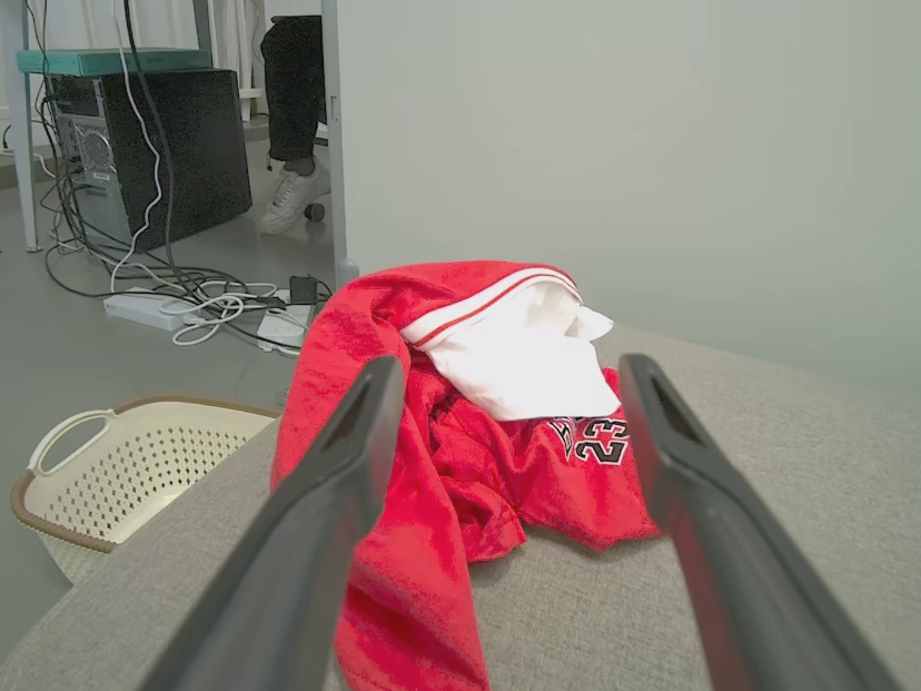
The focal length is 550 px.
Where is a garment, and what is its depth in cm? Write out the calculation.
Position in the image: (294, 63)
Edges: (290, 16), (298, 159)
Span in the image = √((298 - 290)² + (159 - 16)²) = 143 px
Real span ≈ 40.5 cm
Depth = focal length × real span / span in the image = 550 × 40.5 / 143 = 155.8 cm
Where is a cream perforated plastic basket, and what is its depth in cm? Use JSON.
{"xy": [86, 500], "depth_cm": 67.8}
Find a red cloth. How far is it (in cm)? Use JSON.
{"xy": [492, 475], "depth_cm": 27.7}
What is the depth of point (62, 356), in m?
1.138
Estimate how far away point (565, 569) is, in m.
0.261
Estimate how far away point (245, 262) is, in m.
1.612
